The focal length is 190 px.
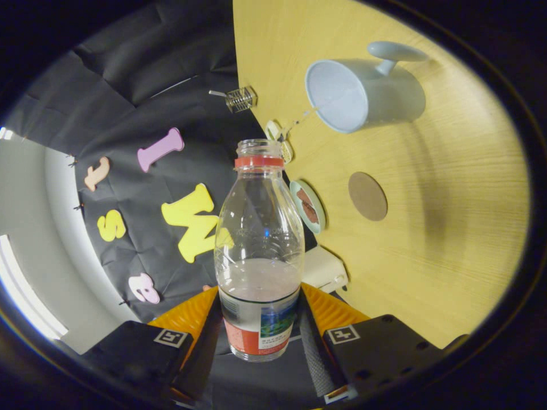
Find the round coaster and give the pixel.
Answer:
(367, 196)

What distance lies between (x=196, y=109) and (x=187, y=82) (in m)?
0.266

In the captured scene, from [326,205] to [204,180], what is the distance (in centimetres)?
55.7

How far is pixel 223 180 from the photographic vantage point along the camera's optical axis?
789mm

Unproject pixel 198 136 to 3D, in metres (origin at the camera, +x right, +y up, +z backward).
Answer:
(-0.353, 0.385, -0.794)

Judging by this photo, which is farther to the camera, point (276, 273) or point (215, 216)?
point (215, 216)

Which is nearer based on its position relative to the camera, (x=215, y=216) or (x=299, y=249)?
(x=299, y=249)

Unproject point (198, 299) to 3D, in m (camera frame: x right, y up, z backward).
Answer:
(-0.050, -0.074, -0.104)

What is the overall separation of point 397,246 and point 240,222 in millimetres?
280

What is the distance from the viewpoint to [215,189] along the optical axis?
79.1 centimetres

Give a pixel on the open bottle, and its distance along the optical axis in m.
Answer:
(260, 250), 0.097 m

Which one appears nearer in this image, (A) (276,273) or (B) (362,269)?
(A) (276,273)

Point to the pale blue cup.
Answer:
[363,94]

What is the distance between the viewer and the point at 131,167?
30.80 inches

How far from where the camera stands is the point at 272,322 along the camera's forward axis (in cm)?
9.8

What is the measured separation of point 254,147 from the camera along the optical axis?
0.343 feet

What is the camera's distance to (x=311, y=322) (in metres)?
0.083

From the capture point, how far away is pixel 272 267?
0.322 ft

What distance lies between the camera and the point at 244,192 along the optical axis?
0.103 meters

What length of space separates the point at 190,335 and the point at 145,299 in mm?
1192
